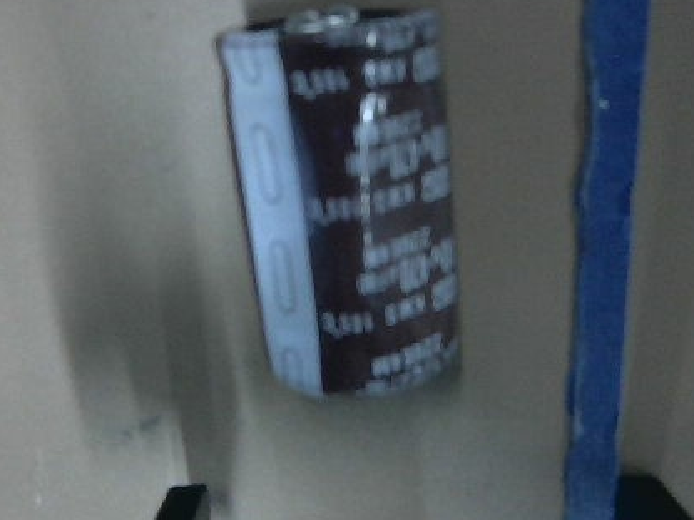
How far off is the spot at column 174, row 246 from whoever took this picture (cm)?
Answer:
14.0 cm.
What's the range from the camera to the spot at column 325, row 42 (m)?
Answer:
0.103 m.
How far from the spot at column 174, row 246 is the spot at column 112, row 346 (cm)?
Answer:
2.5 cm.
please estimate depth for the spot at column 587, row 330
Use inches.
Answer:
5.4 in.
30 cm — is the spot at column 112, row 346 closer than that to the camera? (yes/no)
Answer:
Yes.
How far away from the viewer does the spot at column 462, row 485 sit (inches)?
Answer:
5.9 in.
